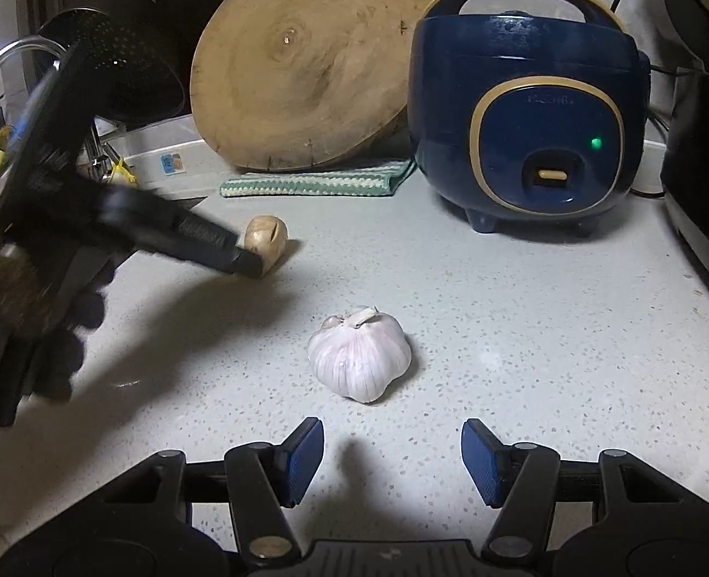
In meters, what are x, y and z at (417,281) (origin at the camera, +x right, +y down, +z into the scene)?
(0.045, -0.005, 0.290)

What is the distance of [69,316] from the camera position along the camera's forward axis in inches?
6.94

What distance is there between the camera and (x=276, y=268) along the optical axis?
1.097 feet

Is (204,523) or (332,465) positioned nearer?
(204,523)

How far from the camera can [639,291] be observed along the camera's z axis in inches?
9.76

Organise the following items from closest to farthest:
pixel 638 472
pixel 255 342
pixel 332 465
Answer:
pixel 638 472
pixel 332 465
pixel 255 342

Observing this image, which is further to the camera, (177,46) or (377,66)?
(177,46)

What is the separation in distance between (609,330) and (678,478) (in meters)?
0.110

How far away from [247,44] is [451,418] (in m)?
0.536

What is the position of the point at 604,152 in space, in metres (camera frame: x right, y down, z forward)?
(0.173, -0.101, 0.240)

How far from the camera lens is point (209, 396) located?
0.731ft

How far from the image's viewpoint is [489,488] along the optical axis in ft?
0.306

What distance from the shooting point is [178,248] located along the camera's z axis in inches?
7.51

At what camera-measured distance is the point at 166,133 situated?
65.0 centimetres

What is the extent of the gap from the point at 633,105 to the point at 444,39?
152mm

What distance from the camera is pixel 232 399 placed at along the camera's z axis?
0.219m

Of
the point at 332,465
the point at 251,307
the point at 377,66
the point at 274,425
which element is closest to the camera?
the point at 332,465

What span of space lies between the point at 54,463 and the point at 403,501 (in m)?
0.215

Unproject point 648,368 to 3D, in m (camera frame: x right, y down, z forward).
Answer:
(0.170, 0.043, 0.189)

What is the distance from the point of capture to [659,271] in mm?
264

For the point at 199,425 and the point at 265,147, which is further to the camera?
the point at 265,147

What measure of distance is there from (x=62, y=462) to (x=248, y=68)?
505 mm

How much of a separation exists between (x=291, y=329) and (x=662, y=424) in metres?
0.229
